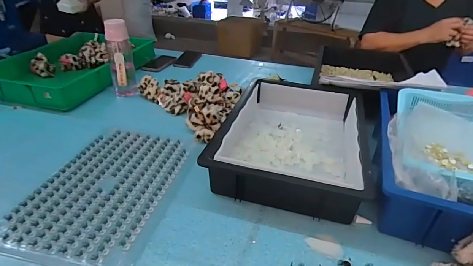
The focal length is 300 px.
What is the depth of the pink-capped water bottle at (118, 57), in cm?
94.6
